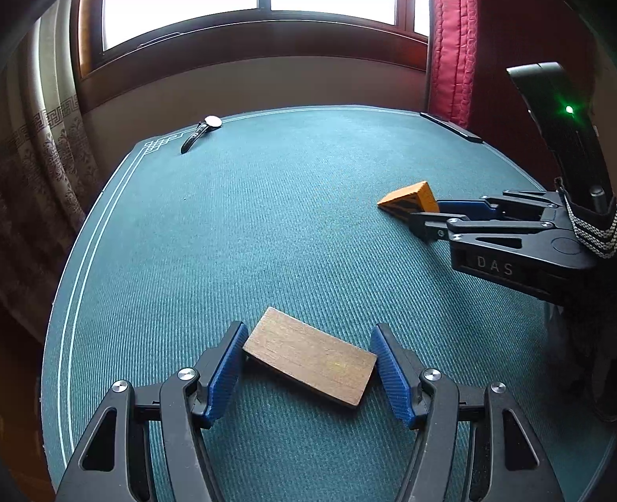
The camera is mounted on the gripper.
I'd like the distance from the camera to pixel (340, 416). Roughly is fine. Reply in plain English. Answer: Measured from the camera, pixel (340, 416) is 4 in away.
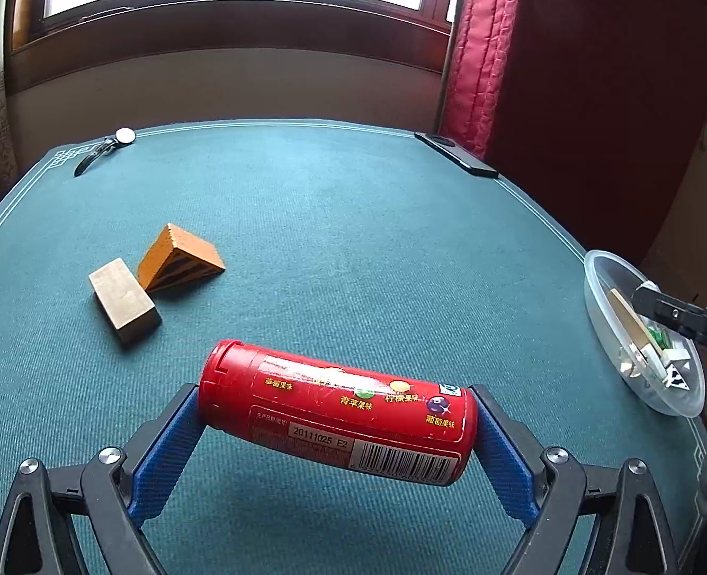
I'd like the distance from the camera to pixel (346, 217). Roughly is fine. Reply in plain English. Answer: Measured from the camera, pixel (346, 217) is 11 in away.
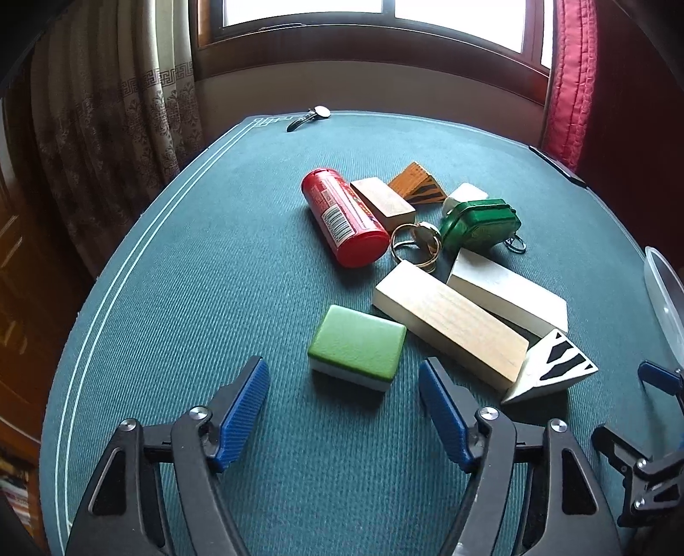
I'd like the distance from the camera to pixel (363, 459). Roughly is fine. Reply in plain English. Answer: Measured from the camera, pixel (363, 459) is 4 in away.
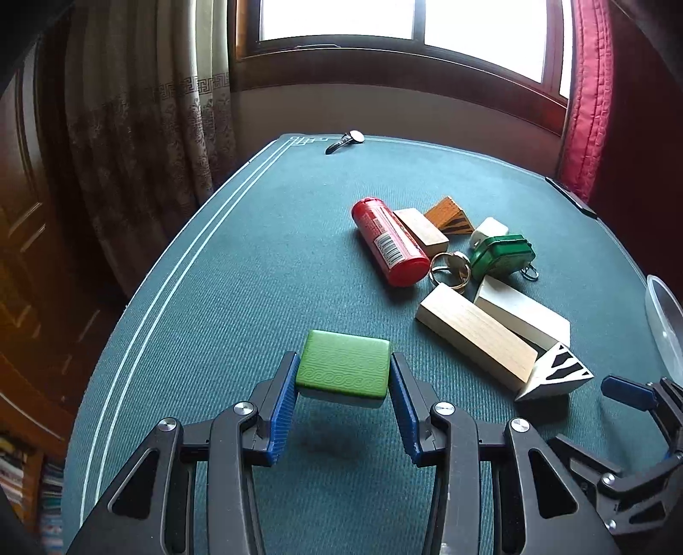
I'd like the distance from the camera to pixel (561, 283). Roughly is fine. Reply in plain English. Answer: Measured from the camera, pixel (561, 283) is 8 in away.
